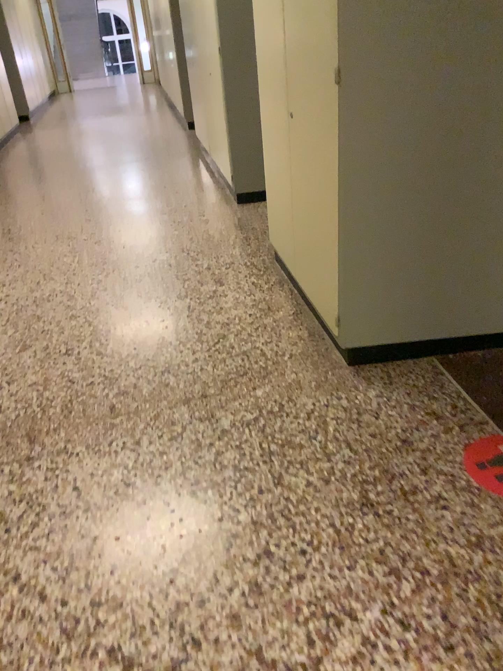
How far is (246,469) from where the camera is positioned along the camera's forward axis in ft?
6.34

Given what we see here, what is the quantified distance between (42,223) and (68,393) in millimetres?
2717

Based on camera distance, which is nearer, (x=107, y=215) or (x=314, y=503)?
(x=314, y=503)

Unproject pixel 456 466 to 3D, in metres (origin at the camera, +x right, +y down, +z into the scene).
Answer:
(0.68, 0.46, 1.85)

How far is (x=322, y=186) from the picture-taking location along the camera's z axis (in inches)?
88.3

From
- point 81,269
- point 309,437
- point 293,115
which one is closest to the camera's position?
point 309,437

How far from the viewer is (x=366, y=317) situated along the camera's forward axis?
2260 mm

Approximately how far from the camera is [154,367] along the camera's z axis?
256 cm

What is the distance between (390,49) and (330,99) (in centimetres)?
27

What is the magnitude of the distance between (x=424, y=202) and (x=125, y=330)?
5.28 feet

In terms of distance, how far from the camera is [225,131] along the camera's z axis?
171 inches

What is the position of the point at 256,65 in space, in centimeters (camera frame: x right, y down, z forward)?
(3, -135, 287)

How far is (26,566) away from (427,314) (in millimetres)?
1702

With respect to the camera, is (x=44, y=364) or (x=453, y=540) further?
(x=44, y=364)

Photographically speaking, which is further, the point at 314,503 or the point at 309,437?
the point at 309,437

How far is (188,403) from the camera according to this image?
2297 millimetres

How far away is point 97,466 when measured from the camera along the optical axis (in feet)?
6.62

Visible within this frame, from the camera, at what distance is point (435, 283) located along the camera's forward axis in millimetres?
2213

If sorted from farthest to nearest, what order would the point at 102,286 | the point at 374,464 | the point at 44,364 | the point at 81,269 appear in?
the point at 81,269, the point at 102,286, the point at 44,364, the point at 374,464

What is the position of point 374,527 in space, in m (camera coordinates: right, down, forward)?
(0.37, 0.60, 1.67)

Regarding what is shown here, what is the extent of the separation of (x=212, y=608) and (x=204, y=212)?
3.42 m

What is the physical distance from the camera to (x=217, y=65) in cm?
432

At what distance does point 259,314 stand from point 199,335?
1.13ft
